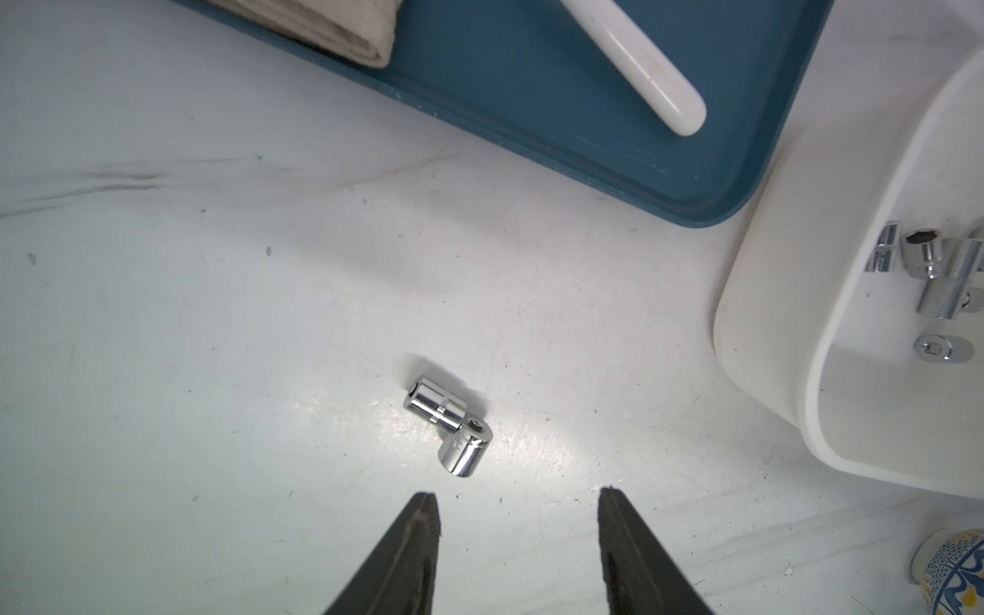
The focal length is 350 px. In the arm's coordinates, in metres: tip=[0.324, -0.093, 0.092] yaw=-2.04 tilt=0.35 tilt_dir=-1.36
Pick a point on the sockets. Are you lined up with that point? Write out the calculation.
Sockets: pixel (450, 428)
Going straight down, the gripper lands at: (461, 378)
Offset right in the image ≈ -0.008 m
Offset up in the image ≈ -0.015 m
Image right, in the arm's axes = (cos(yaw), sin(yaw)) = (cos(-2.04), sin(-2.04)) = (-0.452, -0.892)
Image up, in the arm's axes = (-sin(yaw), cos(yaw)) = (0.892, -0.452)
Move = offset right × image right + offset up × image up = -0.008 × (-0.452, -0.892) + (-0.015) × (0.892, -0.452) = (-0.010, 0.014) m
Goal = tip + move = (0.324, -0.093) + (-0.010, 0.014) = (0.314, -0.079) m
Distance to move = √((-0.010)² + 0.014²) = 0.017 m
Lined up (within 0.02 m)? 0.017 < 0.02, so yes
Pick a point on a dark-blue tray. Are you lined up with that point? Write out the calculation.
Dark-blue tray: pixel (532, 95)
Going straight down, the gripper lands at: (461, 378)
Offset right in the image ≈ 0.031 m
Offset up in the image ≈ 0.116 m
Image right, in the arm's axes = (cos(yaw), sin(yaw)) = (cos(-2.04), sin(-2.04)) = (-0.452, -0.892)
Image up, in the arm's axes = (-sin(yaw), cos(yaw)) = (0.892, -0.452)
Move = offset right × image right + offset up × image up = 0.031 × (-0.452, -0.892) + 0.116 × (0.892, -0.452) = (0.089, -0.080) m
Goal = tip + move = (0.324, -0.093) + (0.089, -0.080) = (0.413, -0.173) m
Distance to move = √(0.089² + (-0.080)²) = 0.120 m
Lined up (within 0.02 m)? 0.120 ≥ 0.02, so no
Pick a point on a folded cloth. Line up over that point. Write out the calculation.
Folded cloth: pixel (330, 32)
Going straight down, the gripper lands at: (461, 378)
Offset right in the image ≈ -0.040 m
Offset up in the image ≈ 0.124 m
Image right, in the arm's axes = (cos(yaw), sin(yaw)) = (cos(-2.04), sin(-2.04)) = (-0.452, -0.892)
Image up, in the arm's axes = (-sin(yaw), cos(yaw)) = (0.892, -0.452)
Move = offset right × image right + offset up × image up = -0.040 × (-0.452, -0.892) + 0.124 × (0.892, -0.452) = (0.129, -0.020) m
Goal = tip + move = (0.324, -0.093) + (0.129, -0.020) = (0.453, -0.113) m
Distance to move = √(0.129² + (-0.020)²) = 0.131 m
Lined up already (within 0.02 m)? 0.131 ≥ 0.02, so no
